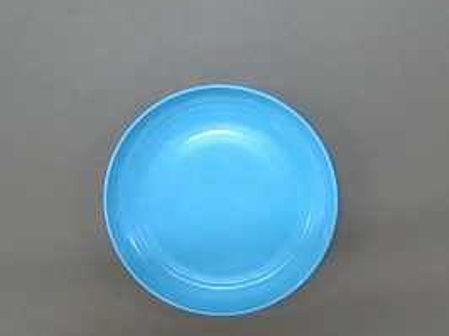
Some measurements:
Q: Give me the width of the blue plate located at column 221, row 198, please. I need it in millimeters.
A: About 198 millimeters
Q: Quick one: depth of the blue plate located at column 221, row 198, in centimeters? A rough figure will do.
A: About 57 centimeters
